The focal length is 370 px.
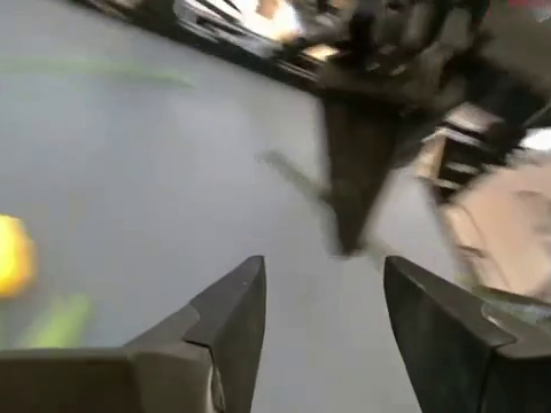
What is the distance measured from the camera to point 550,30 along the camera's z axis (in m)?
0.16

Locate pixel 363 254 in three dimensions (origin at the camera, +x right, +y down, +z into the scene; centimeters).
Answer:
(8.4, 4.5, 34.9)

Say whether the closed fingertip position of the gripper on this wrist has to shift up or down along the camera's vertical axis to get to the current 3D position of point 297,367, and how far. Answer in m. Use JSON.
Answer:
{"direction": "down", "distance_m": 0.086}

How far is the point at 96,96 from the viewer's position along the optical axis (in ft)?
1.05

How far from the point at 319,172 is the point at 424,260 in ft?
0.48

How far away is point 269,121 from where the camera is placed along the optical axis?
41.9 cm

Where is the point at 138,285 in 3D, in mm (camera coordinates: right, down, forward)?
(-84, 49, 232)

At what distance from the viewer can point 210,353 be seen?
0.06 meters

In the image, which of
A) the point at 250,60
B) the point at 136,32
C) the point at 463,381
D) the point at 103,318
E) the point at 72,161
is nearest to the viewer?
the point at 463,381

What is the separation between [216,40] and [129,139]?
0.21 m

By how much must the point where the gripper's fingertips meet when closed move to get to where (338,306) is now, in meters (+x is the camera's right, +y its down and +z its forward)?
(0.035, 0.060, 0.183)

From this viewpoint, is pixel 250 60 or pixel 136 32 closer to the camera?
pixel 136 32

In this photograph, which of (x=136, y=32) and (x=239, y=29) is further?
(x=239, y=29)

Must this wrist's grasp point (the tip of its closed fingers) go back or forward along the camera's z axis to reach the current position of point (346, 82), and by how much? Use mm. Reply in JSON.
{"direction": "forward", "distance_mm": 51}

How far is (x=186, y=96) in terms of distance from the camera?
37.9 centimetres

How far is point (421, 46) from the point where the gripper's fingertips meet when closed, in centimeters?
10.4

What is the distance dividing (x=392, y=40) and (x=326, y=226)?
0.704ft

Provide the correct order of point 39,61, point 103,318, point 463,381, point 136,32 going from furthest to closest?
point 136,32
point 39,61
point 103,318
point 463,381

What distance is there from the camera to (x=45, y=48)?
330mm

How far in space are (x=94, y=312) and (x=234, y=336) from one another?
0.564 ft

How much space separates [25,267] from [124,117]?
15.6 centimetres

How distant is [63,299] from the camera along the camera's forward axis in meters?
0.21

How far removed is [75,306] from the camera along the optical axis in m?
0.21

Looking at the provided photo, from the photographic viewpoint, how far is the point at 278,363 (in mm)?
239

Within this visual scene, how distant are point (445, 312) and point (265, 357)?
18.9 cm

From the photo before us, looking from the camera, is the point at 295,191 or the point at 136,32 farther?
the point at 136,32

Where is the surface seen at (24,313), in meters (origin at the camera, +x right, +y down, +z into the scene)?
(-0.130, 0.056, 0.196)
